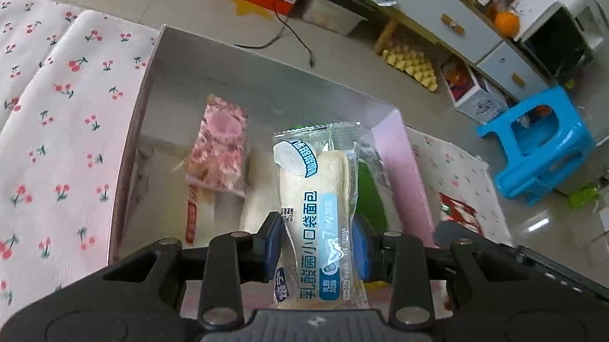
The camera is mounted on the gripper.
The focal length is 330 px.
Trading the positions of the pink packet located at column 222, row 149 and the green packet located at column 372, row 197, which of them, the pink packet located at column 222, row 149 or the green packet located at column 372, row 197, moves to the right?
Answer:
The pink packet
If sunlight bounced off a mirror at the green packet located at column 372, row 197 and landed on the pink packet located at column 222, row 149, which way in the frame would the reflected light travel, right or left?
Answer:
Left
